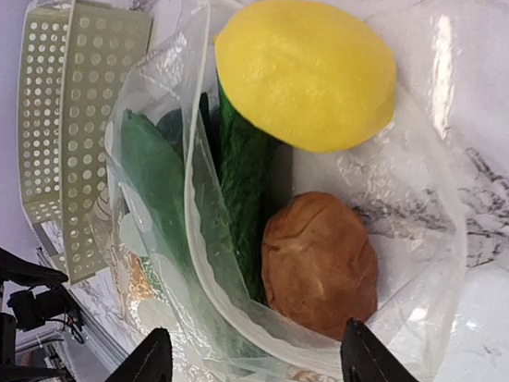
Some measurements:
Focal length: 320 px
Lining the jaws up with the yellow fruit requires a translation of two centimetres to the right and seven centimetres up.
Compared with the jaws, the food @ (318,253) is off to the right.
In this image, the depth of the yellow fruit is roughly eleven centimetres.
Projected onto the approach axis, the distance from the fingertips to the food @ (318,253) comes to five centimetres.
